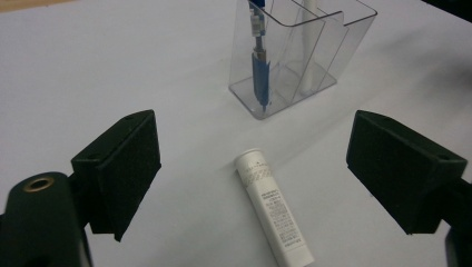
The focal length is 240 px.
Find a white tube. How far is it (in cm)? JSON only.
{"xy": [291, 250], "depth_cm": 15.8}
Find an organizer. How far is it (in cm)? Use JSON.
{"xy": [295, 42], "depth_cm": 18.3}
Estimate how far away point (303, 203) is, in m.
0.200
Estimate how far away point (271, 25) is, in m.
0.174
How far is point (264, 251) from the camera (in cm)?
17.4
